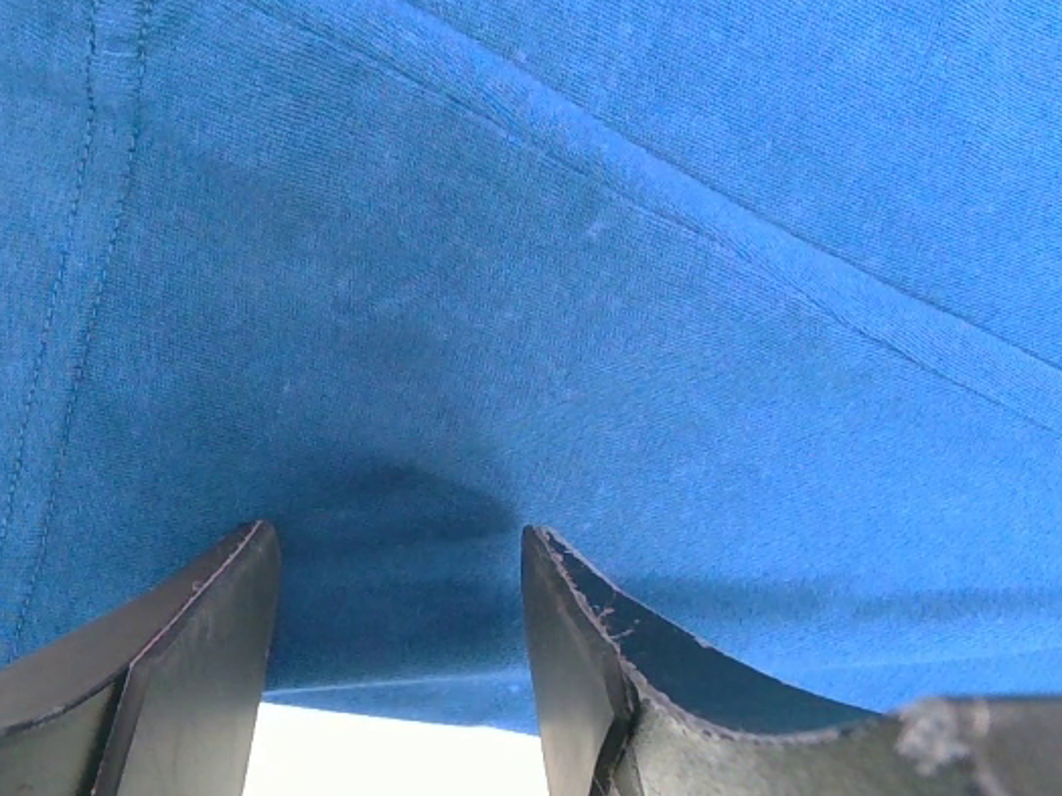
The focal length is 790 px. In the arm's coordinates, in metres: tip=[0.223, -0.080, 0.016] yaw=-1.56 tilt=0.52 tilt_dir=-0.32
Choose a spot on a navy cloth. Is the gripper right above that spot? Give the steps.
Navy cloth: at (408, 242)
Going straight down, the gripper lands at: (392, 525)
Error right in the picture: about 0.004 m
Error up in the picture: about 0.054 m
Picture right, in the arm's axes = (cos(yaw), sin(yaw)) = (cos(-1.56), sin(-1.56)) = (0.011, -1.000)
Picture up, in the arm's axes = (-sin(yaw), cos(yaw)) = (1.000, 0.011)
Move = error right * picture right + error up * picture up = 0.004 * (0.011, -1.000) + 0.054 * (1.000, 0.011) = (0.054, -0.003) m
New position = tip + move = (0.223, -0.080) + (0.054, -0.003) = (0.277, -0.083) m
Length of the move = sqrt(0.054^2 + (-0.003)^2) = 0.054 m
Lined up (within 0.02 m)? 0.054 >= 0.02, so no
